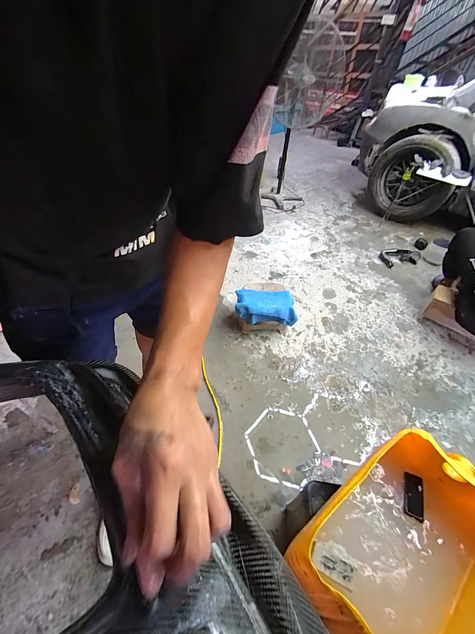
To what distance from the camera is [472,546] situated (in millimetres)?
561

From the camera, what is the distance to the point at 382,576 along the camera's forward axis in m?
0.504

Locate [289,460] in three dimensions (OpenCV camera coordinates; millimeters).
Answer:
(205, 561, 1036)

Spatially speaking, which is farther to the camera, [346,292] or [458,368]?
[346,292]

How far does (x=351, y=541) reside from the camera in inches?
21.71

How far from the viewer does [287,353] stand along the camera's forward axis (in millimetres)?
1380

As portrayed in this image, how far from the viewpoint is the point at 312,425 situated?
1126 mm

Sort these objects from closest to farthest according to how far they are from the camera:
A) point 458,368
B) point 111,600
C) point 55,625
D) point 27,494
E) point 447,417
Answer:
point 111,600 < point 55,625 < point 27,494 < point 447,417 < point 458,368

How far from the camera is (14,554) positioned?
2.588ft

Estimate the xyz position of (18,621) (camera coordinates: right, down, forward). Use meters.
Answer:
(-0.583, 0.810, 0.702)

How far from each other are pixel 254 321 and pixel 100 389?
3.381 feet

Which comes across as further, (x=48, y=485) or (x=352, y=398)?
(x=352, y=398)

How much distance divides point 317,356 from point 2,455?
1369 millimetres

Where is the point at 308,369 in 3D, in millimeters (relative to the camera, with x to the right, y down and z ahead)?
(356, 264, 1319)

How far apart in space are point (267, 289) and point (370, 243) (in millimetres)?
1520

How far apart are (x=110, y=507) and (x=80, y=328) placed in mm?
306

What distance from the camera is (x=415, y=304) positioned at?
5.620ft

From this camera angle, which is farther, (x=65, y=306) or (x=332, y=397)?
(x=332, y=397)

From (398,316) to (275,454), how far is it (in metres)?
1.184

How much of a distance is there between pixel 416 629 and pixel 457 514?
9.93 inches

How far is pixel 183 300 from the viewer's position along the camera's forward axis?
28.0 centimetres

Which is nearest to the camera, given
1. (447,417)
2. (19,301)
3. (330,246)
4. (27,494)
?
(19,301)

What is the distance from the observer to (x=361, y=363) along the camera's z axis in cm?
136.1
